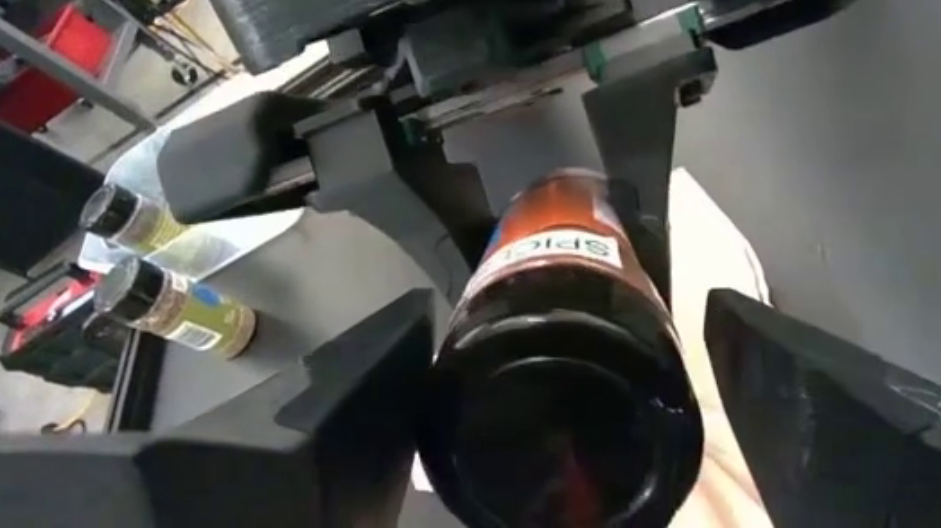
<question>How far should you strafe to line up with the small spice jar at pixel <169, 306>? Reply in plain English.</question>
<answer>The lateral shift required before the jaws line up with the small spice jar at pixel <169, 306> is 26.4cm to the left.</answer>
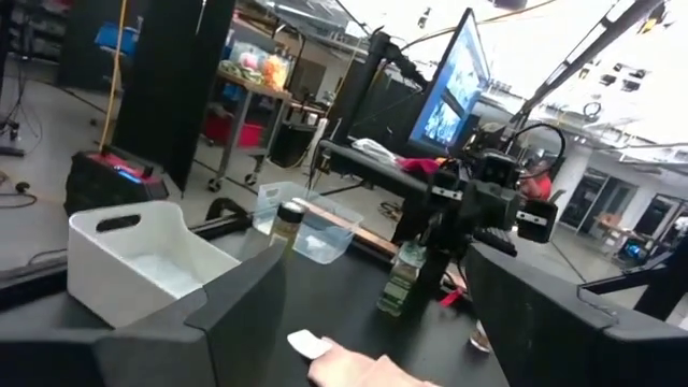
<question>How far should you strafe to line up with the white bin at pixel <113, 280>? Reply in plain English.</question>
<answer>The lateral shift required before the jaws line up with the white bin at pixel <113, 280> is 23.5cm to the left.</answer>
